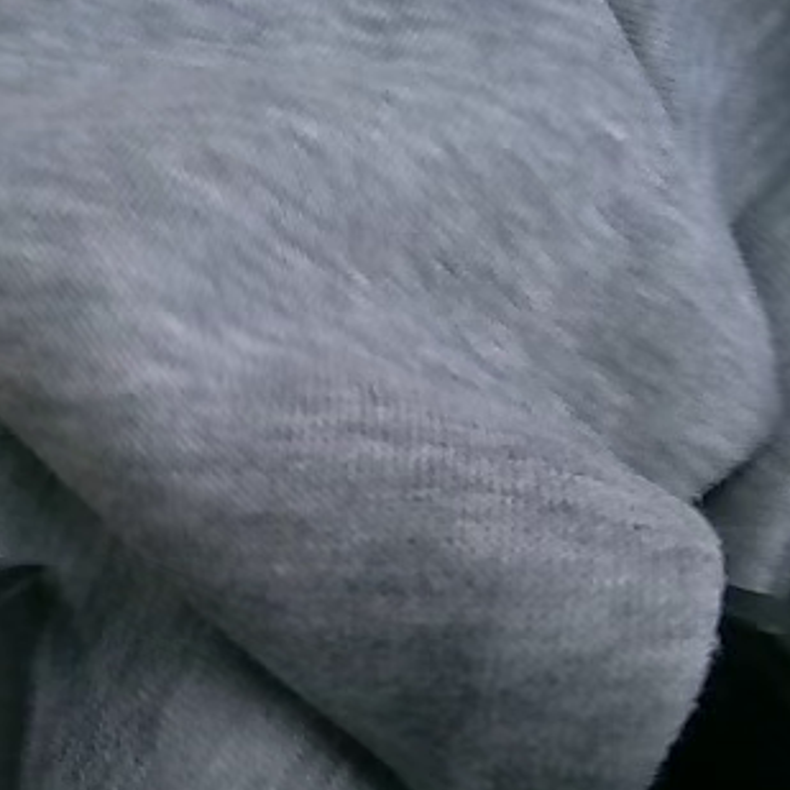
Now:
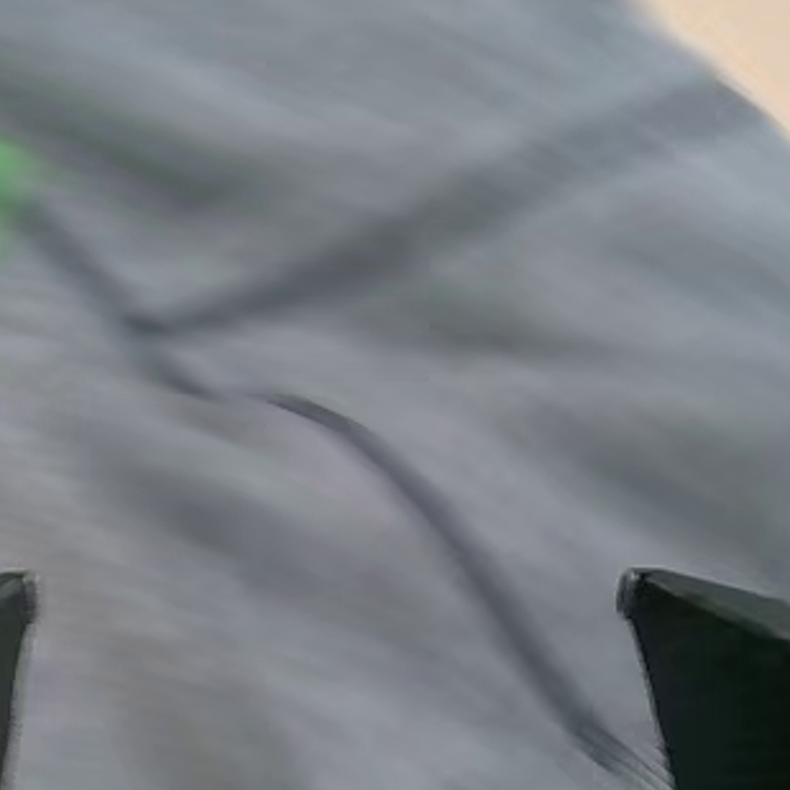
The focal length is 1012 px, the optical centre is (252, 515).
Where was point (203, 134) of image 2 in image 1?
out of view
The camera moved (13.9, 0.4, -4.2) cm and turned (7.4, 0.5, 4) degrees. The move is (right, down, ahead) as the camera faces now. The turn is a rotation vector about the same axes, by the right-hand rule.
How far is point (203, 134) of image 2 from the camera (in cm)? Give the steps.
Same point in image 1: out of view, so can't triangulate
Depth by eye ~ 19.7 cm
